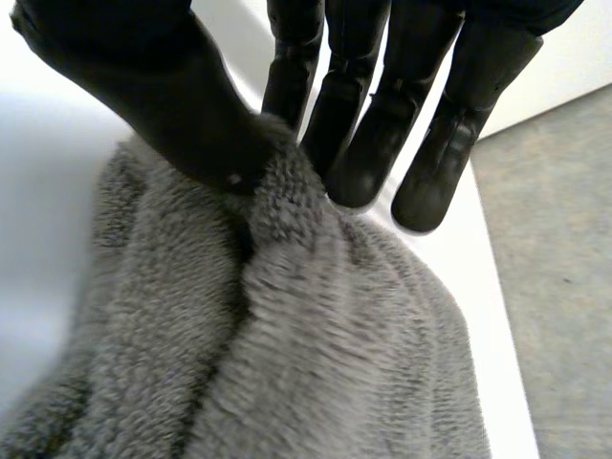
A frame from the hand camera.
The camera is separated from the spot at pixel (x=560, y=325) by 579 millimeters.
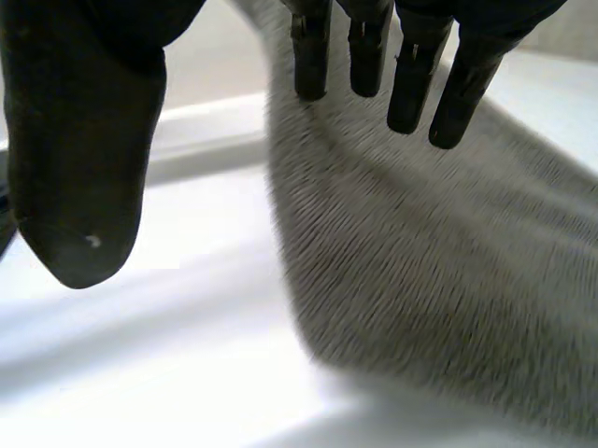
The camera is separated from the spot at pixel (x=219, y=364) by 348 millimeters.
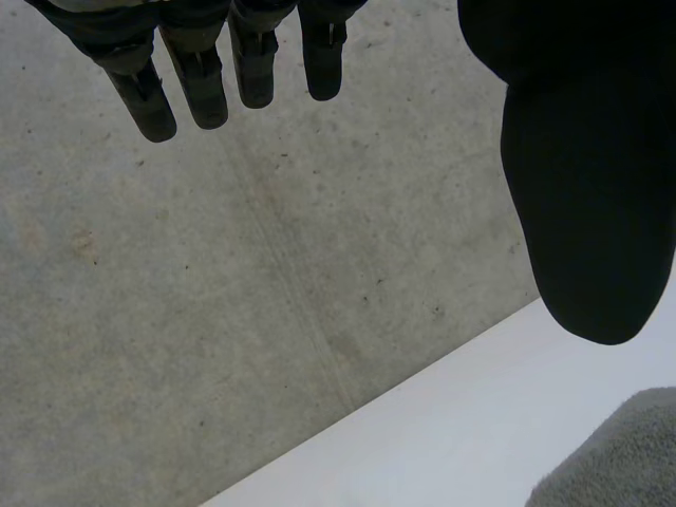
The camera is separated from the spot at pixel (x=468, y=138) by 792 millimeters.
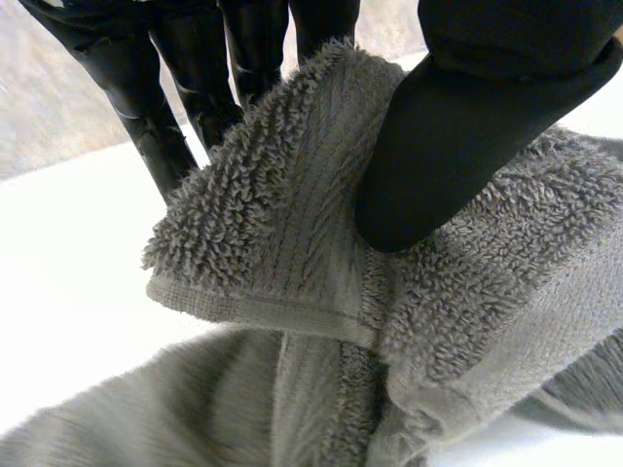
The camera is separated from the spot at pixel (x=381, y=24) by 794 millimeters.
